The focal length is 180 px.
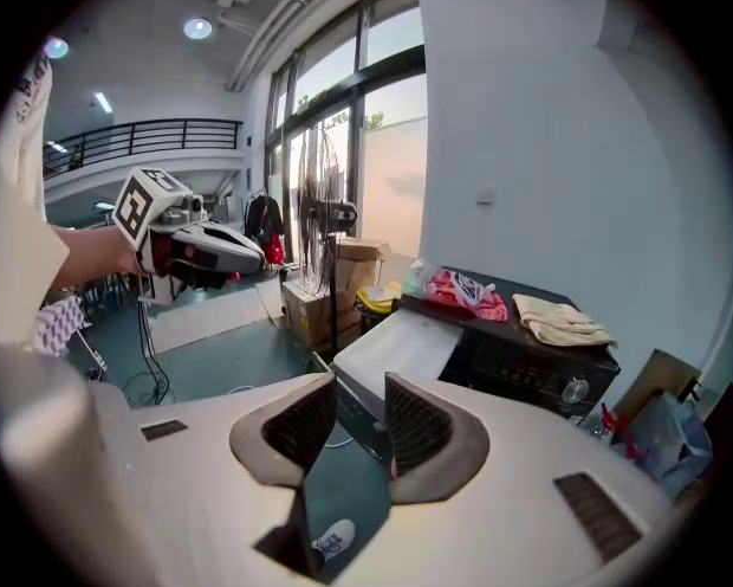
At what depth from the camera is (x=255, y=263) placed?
0.185m

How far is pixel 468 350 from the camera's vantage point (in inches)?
14.59

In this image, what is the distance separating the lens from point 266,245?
254.1 centimetres

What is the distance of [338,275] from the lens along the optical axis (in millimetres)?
1499

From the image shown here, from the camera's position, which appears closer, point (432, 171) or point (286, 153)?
point (432, 171)

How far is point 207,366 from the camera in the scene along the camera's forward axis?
1059 mm

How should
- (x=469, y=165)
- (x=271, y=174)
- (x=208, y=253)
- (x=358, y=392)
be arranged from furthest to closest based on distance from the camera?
(x=271, y=174) > (x=469, y=165) > (x=358, y=392) > (x=208, y=253)

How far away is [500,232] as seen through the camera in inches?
31.85

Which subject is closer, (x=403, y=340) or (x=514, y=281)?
(x=403, y=340)

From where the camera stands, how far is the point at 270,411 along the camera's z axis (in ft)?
0.188

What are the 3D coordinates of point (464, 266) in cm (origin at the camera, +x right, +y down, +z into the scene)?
(59.0, -15.9, 99.8)

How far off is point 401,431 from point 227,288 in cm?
318.0

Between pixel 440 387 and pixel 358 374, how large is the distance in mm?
249

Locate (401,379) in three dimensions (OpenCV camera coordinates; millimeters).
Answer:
(19, 47, 91)

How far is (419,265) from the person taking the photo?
0.479 metres

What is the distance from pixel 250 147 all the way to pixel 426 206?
3.986 m

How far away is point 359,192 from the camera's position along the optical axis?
5.716 feet

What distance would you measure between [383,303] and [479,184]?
0.890m

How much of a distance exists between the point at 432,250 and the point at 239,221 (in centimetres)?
442.4

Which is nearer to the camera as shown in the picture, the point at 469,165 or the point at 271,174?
the point at 469,165

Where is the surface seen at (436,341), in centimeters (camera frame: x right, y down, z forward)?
(15.6, 10.6, 37.5)

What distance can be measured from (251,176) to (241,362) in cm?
358.6

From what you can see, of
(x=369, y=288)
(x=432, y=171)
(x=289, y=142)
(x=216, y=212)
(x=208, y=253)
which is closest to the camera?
(x=208, y=253)
